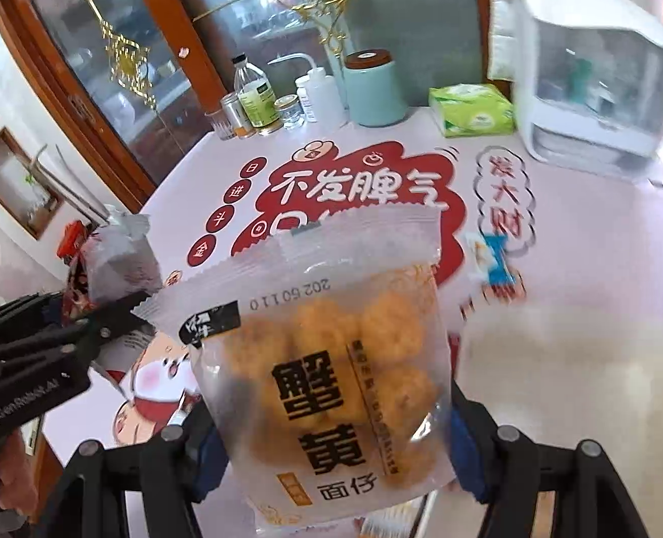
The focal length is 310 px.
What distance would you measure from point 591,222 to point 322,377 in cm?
42.9

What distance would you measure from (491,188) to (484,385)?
27.3 cm

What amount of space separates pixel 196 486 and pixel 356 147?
1.751 feet

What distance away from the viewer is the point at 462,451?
0.074 m

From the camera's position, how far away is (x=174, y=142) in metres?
1.437

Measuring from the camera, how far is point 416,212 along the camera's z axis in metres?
0.093

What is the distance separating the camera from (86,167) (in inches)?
43.48

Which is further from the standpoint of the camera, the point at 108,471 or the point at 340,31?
the point at 340,31

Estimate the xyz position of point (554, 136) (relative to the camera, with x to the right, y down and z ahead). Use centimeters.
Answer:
(32.9, -20.4, 34.1)

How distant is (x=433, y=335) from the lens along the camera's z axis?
0.088m

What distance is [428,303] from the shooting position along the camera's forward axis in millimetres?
89

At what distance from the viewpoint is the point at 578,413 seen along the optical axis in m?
0.198

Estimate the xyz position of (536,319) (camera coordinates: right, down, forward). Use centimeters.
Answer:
(15.7, 3.7, 19.8)

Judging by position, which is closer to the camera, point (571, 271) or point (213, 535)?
point (213, 535)

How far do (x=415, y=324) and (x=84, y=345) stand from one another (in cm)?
13.6

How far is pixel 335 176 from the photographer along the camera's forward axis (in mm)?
481

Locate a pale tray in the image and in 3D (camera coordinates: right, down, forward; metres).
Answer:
(591, 387), at (0.254, 0.110, 0.204)

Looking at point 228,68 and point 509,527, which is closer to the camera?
point 509,527
